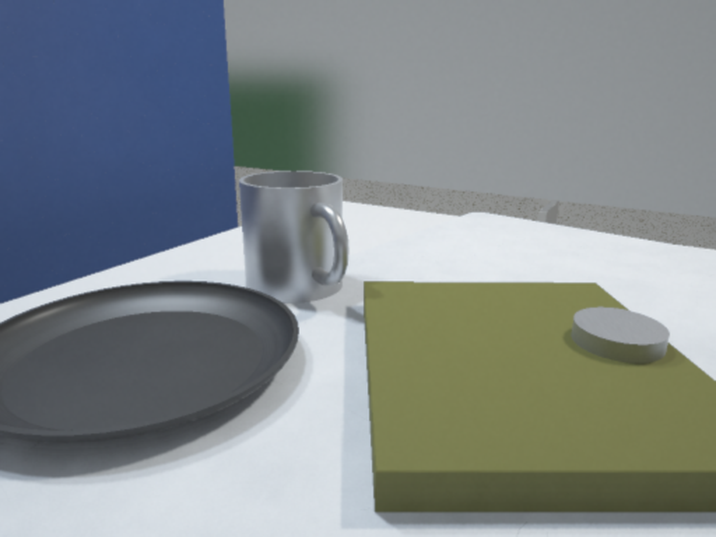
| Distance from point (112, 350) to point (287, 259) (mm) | 124 mm |
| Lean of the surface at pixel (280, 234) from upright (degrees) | 0° |
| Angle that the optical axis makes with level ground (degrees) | 19° |
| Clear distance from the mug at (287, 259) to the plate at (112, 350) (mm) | 19 mm |
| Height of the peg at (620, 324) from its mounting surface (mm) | 10 mm |
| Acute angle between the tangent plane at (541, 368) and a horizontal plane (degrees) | 0° |
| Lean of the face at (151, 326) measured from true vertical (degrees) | 90° |
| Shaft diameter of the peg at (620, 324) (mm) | 46 mm |
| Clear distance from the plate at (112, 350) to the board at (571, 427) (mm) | 38 mm |
